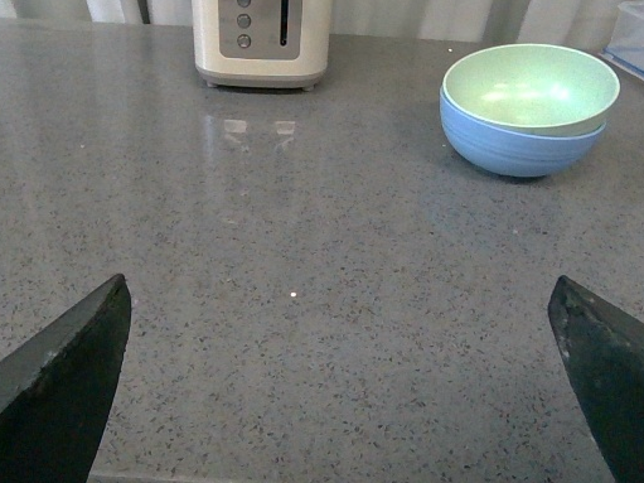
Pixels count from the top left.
L/R offset to the blue bowl at pixel 497,149 from the tips, in cm?
=> 15.2 cm to the right
What advance is still needed to bring the fingertips level with the blue bowl at pixel 497,149, in cm?
=> 27.1 cm
Horizontal alignment with the green bowl at pixel 531,88 requires moving which way, left or right?
=> Right
